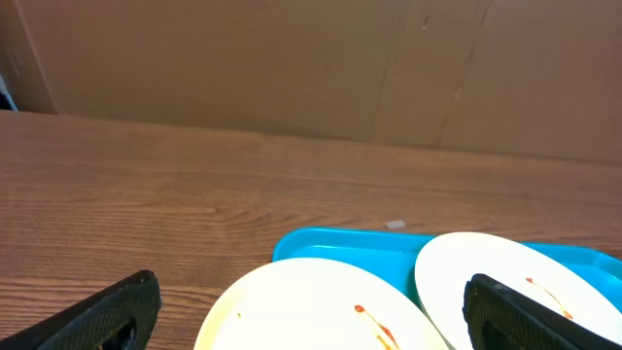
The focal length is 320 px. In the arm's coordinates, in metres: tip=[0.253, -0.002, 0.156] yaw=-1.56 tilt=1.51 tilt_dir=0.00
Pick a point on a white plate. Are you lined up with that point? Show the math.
White plate: pixel (286, 309)
Going straight down, the gripper lands: below the picture
Error right in the picture ≈ -0.003 m
Error up in the picture ≈ 0.110 m
Picture right, in the arm's axes = (cos(yaw), sin(yaw)) = (cos(-1.56), sin(-1.56)) = (0.011, -1.000)
Picture up, in the arm's axes = (-sin(yaw), cos(yaw)) = (1.000, 0.011)
Move = error right × picture right + error up × picture up = -0.003 × (0.011, -1.000) + 0.110 × (1.000, 0.011) = (0.110, 0.004) m
Goal = tip + move = (0.253, -0.002) + (0.110, 0.004) = (0.363, 0.002) m
Length of the move = √(0.110² + 0.004²) = 0.110 m
Lined up (within 0.02 m)? 0.110 ≥ 0.02, so no
